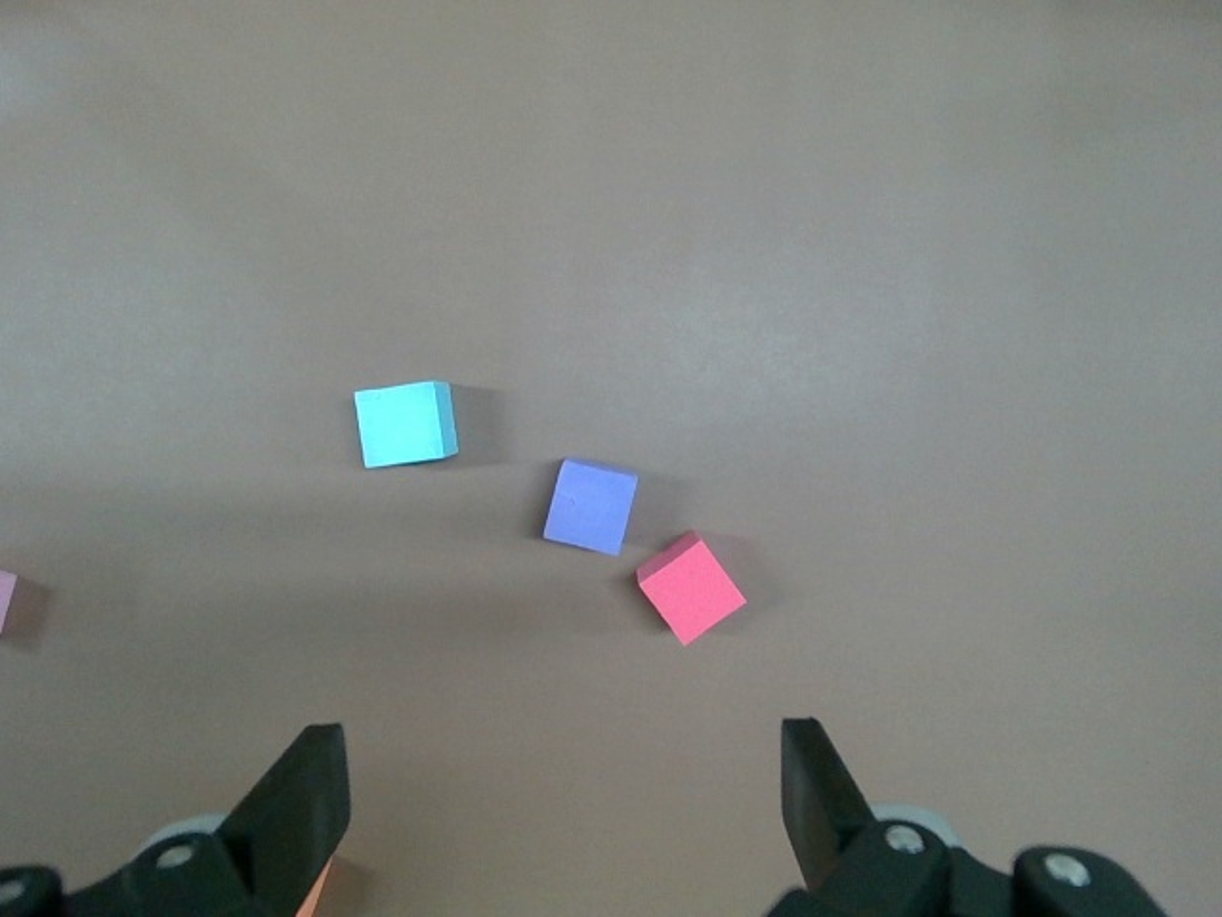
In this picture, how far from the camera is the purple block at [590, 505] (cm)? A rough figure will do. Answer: Approx. 56 centimeters.
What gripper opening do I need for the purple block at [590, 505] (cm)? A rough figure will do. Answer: Approx. 6 centimeters.
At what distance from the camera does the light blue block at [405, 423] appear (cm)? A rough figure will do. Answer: Approx. 56 centimeters.
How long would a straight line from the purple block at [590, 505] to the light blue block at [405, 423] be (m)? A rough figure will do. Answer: Approx. 0.15 meters.
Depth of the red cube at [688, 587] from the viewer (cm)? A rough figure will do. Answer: Approx. 57 centimeters.
